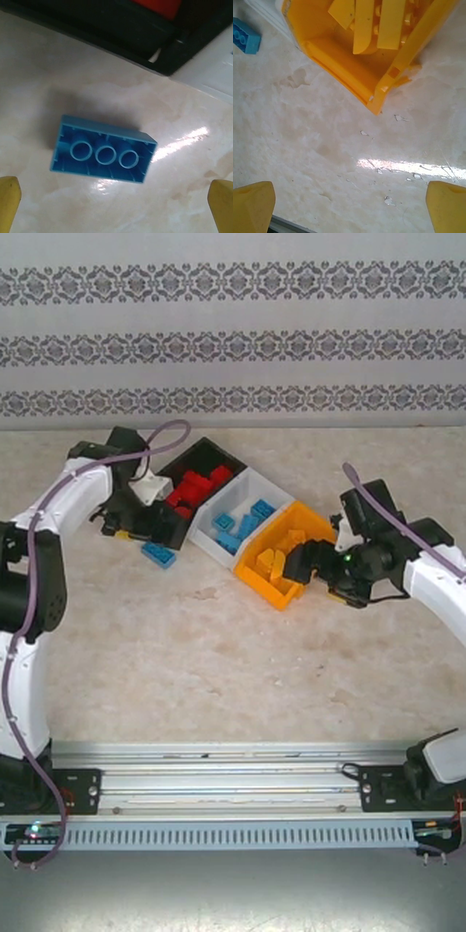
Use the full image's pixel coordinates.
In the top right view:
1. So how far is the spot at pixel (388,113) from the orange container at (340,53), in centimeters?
8.9 centimeters
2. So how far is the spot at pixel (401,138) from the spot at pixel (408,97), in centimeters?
4.9 centimeters
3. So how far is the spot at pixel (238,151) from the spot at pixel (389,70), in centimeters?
42.2 centimeters
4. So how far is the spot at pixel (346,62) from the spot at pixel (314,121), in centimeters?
11.7 centimeters
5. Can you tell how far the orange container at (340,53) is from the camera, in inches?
8.4 inches
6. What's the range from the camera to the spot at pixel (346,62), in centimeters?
20.4 centimeters
